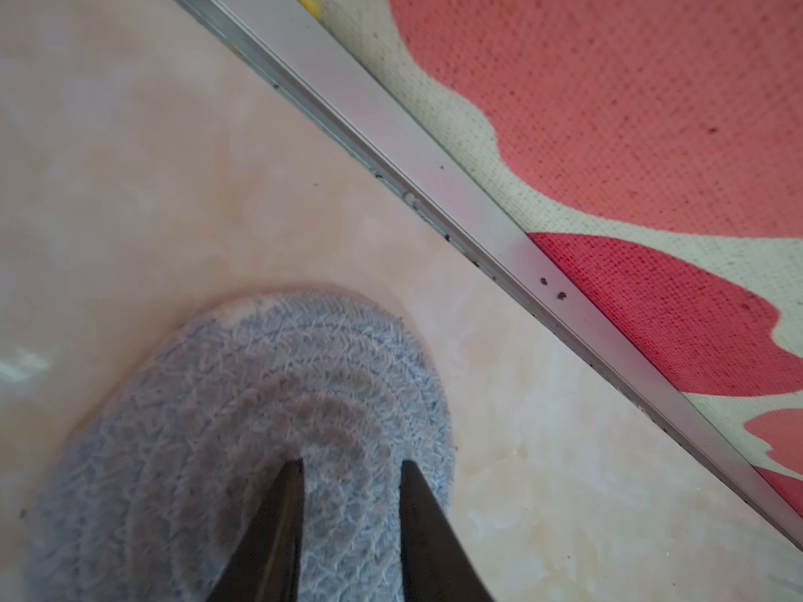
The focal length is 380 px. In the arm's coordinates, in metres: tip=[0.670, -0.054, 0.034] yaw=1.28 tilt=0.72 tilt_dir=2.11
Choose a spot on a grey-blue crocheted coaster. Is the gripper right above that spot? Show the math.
Grey-blue crocheted coaster: at (284, 376)
Going straight down, the gripper lands at: (328, 455)
Offset right in the picture ≈ -0.013 m
Offset up in the picture ≈ 0.022 m
Picture right, in the arm's axes = (cos(yaw), sin(yaw)) = (cos(1.28), sin(1.28)) = (0.287, 0.958)
Picture up, in the arm's axes = (-sin(yaw), cos(yaw)) = (-0.958, 0.287)
Move = offset right × picture right + offset up × picture up = -0.013 × (0.287, 0.958) + 0.022 × (-0.958, 0.287) = (-0.025, -0.006) m
Target = tip + move = (0.670, -0.054) + (-0.025, -0.006) = (0.645, -0.060) m
Distance to move = √((-0.025)² + (-0.006)²) = 0.026 m
Lined up (within 0.02 m)? 0.026 ≥ 0.02, so no
